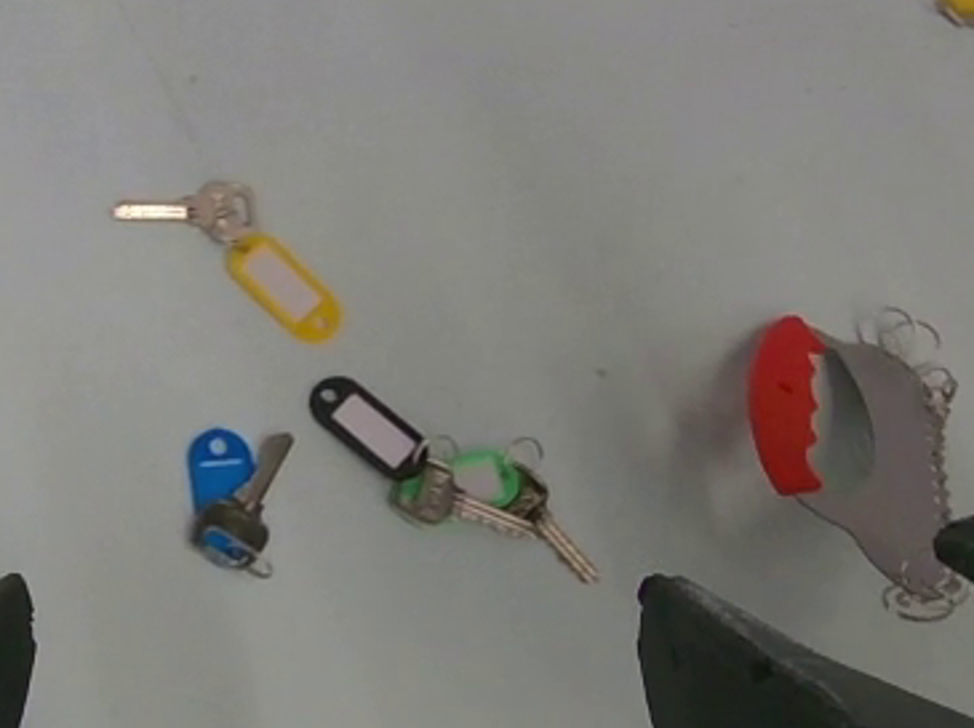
**Q: lateral offset of the yellow-tagged key @ <265, 270> from the end effector's fingertips. Answer in mm. A rough figure will do. Just the number. Count left as positive.**
25

**How much reach is still needed along the approach axis to get level with the yellow-tagged key @ <265, 270> in mm? A rough figure will do. Just the number.**
219

